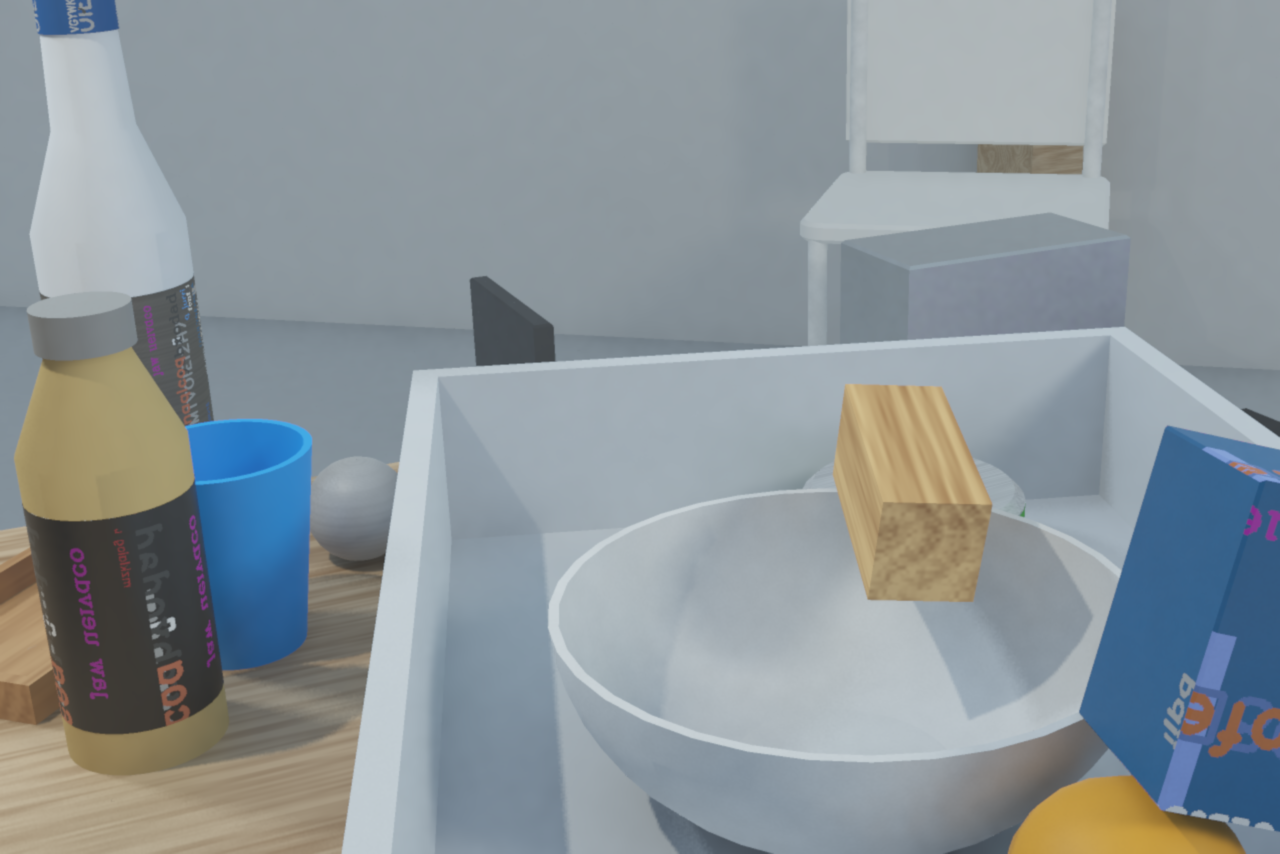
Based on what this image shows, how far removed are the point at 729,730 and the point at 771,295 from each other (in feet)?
9.114

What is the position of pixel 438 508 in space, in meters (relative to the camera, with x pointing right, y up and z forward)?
(-0.074, -0.030, 0.571)

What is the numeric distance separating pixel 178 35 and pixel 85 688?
10.476ft

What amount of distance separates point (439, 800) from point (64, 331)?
0.178 m

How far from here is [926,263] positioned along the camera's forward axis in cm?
189.9

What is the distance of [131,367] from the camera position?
47.0cm

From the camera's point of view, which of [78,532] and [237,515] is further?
[237,515]

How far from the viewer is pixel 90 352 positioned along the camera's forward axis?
458mm

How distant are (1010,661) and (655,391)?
0.664 feet

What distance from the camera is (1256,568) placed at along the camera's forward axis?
32.5cm

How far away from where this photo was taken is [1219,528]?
33.4cm

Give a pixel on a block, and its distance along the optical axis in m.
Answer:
[910,494], 0.456 m

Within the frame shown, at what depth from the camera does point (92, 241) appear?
59.3 cm

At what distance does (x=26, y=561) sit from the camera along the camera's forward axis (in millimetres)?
620

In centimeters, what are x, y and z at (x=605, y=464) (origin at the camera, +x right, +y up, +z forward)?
(-1.4, -1.6, 64.5)

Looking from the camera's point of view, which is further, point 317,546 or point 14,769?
point 317,546

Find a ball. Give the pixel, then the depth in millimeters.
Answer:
[353,507], 617 millimeters

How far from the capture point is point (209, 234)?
3.564m

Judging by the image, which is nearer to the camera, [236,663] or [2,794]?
[2,794]
